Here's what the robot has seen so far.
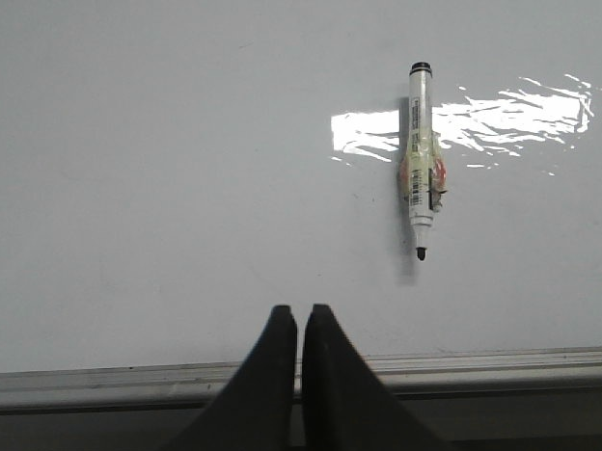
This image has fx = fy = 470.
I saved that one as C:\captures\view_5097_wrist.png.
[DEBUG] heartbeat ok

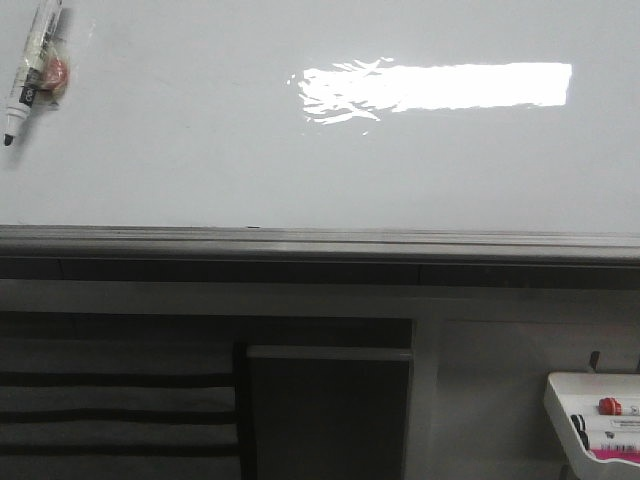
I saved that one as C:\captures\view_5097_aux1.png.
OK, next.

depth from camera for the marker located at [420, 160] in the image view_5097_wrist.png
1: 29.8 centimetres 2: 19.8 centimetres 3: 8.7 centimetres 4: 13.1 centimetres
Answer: 1
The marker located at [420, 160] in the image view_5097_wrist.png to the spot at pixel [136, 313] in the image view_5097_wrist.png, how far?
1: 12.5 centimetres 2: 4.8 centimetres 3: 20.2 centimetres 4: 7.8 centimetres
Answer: 3
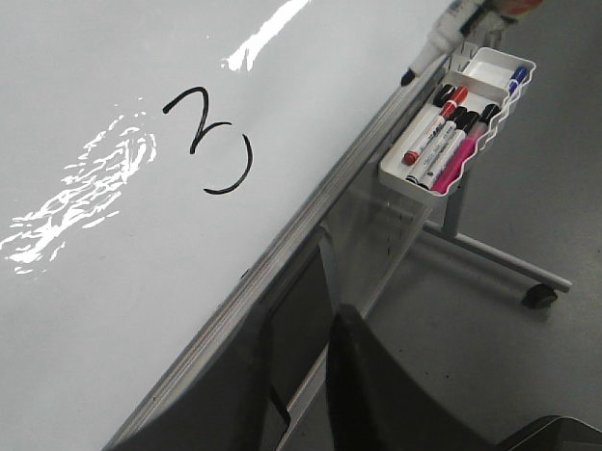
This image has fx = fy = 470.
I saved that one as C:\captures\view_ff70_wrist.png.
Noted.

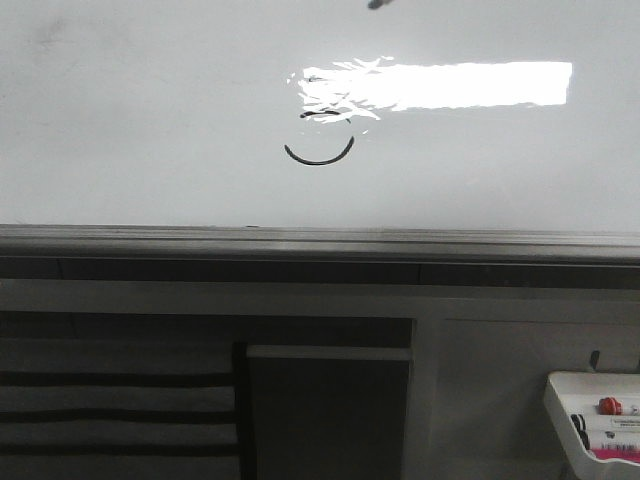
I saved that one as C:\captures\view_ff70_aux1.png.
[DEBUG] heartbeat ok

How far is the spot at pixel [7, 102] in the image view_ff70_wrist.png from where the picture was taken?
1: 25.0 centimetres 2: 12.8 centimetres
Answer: 1
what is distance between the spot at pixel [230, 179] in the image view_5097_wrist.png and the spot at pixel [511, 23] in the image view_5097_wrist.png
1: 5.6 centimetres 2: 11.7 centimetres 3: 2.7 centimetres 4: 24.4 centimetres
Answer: 4
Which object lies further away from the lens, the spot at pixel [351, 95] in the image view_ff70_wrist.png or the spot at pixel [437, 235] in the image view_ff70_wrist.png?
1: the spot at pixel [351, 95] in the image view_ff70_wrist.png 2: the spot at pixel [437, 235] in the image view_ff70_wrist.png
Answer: 2
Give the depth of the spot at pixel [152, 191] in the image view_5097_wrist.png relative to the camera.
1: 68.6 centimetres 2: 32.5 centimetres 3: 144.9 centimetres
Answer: 2
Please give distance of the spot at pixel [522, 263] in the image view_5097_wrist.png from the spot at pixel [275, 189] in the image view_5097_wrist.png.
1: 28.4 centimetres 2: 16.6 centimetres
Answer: 2
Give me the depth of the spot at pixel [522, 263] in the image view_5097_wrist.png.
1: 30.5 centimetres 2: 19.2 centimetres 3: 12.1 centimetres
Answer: 1
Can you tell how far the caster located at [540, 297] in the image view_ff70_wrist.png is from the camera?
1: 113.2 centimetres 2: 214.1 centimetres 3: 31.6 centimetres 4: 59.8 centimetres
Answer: 1
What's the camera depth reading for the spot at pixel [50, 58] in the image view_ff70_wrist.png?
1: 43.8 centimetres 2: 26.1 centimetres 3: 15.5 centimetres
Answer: 2
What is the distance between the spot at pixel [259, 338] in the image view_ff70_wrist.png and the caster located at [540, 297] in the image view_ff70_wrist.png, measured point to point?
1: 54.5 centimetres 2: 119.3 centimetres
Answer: 2
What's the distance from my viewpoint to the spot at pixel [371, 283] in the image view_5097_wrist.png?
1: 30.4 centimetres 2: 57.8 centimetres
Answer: 1
